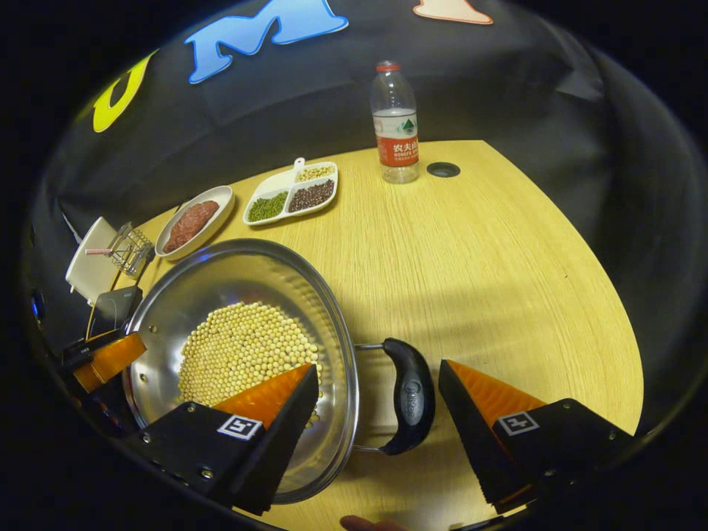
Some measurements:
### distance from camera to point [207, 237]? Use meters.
0.364 meters

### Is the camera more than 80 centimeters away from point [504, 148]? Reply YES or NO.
NO

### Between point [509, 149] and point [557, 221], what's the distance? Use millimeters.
331 millimeters

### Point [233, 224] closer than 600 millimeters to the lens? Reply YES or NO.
YES

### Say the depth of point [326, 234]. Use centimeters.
30.6 centimeters

